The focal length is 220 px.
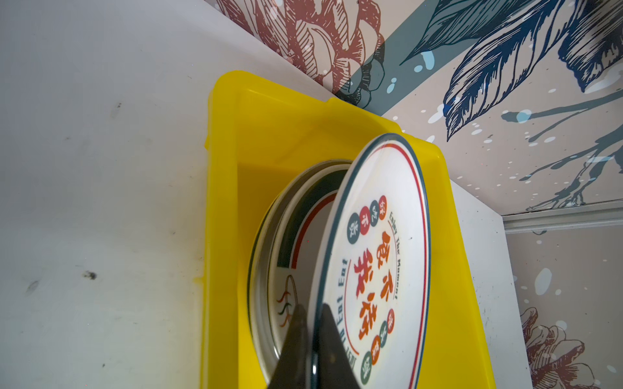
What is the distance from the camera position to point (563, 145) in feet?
1.24

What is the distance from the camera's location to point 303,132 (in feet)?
0.57

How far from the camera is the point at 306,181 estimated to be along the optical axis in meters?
0.14

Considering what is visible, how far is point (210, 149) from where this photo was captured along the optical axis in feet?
0.35

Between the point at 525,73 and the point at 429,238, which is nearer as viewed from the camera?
the point at 429,238

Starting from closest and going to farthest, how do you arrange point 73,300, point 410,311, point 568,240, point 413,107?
point 73,300 < point 410,311 < point 413,107 < point 568,240

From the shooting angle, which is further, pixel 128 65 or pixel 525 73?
pixel 525 73

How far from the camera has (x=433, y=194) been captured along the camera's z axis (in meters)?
0.24

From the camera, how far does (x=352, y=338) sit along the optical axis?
15.0cm

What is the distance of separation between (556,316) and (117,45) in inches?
35.54

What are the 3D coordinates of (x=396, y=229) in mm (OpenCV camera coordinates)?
(77, 33, 196)

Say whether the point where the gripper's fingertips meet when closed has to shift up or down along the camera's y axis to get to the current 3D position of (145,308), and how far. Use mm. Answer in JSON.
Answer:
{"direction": "down", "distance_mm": 25}

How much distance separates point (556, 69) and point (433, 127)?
0.485 feet

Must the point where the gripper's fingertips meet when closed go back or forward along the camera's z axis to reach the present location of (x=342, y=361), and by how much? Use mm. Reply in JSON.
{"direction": "back", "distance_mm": 30}

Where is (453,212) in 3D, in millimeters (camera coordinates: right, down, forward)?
(151, 22, 230)

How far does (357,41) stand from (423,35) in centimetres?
7.7

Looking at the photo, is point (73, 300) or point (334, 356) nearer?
point (334, 356)

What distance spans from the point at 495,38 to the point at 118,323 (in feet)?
1.42

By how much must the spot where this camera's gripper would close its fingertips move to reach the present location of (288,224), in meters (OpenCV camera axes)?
(-0.011, -0.032, 0.032)

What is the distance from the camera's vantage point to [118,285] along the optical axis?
5.72 inches

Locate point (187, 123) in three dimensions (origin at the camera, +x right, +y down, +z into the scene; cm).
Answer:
(-10.9, -5.5, 19.4)

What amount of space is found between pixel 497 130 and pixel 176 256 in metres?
0.49

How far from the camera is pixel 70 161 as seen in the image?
146 millimetres

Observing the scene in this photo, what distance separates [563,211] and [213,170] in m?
0.81

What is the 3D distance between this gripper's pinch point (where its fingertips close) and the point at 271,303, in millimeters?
29

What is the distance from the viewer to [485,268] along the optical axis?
471mm

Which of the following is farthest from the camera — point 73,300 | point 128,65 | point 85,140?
point 128,65
